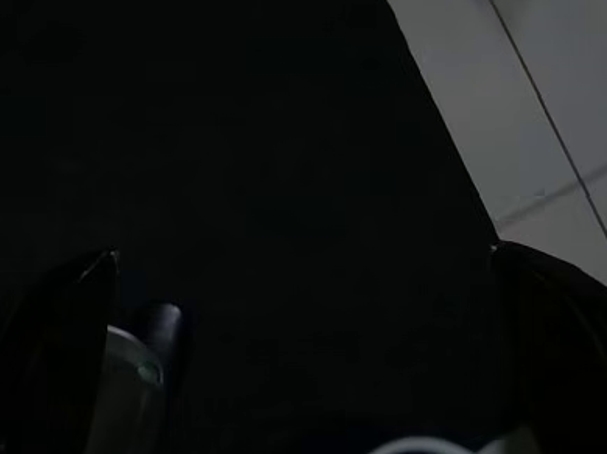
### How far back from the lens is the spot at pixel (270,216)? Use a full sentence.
The spot at pixel (270,216) sits 62.8 centimeters from the camera.

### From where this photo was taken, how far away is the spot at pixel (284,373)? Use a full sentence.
The z-distance from the camera to the spot at pixel (284,373) is 62.3 centimeters.

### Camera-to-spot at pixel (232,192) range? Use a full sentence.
From the viewpoint of this photo, the spot at pixel (232,192) is 61.9 centimeters away.

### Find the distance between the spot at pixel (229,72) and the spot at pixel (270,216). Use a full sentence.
The spot at pixel (270,216) lies at a distance from the spot at pixel (229,72) of about 15.1 centimeters.

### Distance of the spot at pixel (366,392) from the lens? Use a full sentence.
The camera is separated from the spot at pixel (366,392) by 64.2 centimeters.

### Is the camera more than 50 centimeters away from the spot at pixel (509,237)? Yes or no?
yes

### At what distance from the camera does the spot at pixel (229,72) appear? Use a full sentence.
The range from the camera to the spot at pixel (229,72) is 62.5 centimeters.

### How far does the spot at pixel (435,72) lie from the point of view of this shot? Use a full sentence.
In camera coordinates, the spot at pixel (435,72) has a depth of 69.4 centimeters.

